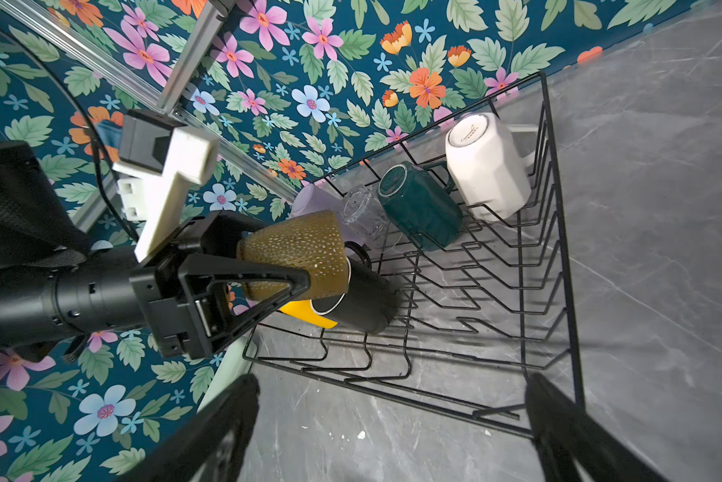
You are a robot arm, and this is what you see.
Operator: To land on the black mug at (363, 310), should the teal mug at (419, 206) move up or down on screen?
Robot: Down.
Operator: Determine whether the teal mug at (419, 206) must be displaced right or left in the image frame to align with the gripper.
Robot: Left.
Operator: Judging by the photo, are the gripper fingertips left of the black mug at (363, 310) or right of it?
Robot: Right.
